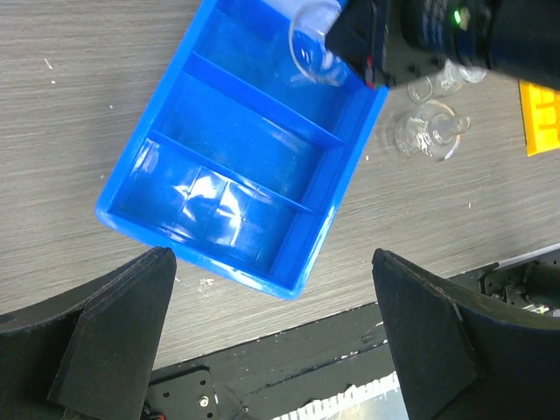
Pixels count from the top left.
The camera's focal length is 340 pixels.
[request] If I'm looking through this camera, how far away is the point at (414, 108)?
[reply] Depth: 46.8 cm.
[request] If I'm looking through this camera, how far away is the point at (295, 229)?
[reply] Depth: 39.4 cm.
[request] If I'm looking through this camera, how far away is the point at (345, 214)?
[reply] Depth: 44.2 cm.
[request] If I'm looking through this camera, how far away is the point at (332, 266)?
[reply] Depth: 43.8 cm.
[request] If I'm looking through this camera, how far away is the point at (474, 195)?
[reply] Depth: 50.7 cm.
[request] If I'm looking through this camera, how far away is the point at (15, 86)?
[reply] Depth: 32.7 cm.
